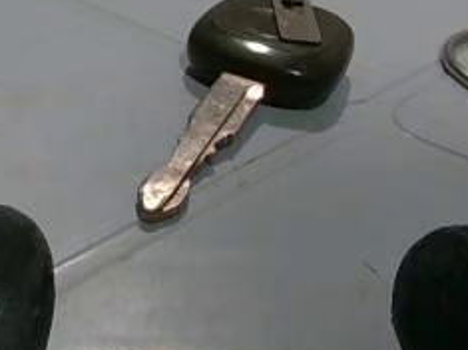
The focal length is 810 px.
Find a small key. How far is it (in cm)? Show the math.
Pixel: (239, 56)
Edge pixels: (193, 26), (284, 106)
Size in pixels = √((284 - 193)² + (106 - 26)²) = 121 px
Physical size ≈ 2.9 cm
Distance from the camera = focal length · physical size / size in pixels = 810 · 2.9 / 121 = 19.4 cm
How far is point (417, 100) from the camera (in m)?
0.19
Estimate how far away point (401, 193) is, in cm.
16.1
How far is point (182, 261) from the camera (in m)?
0.14
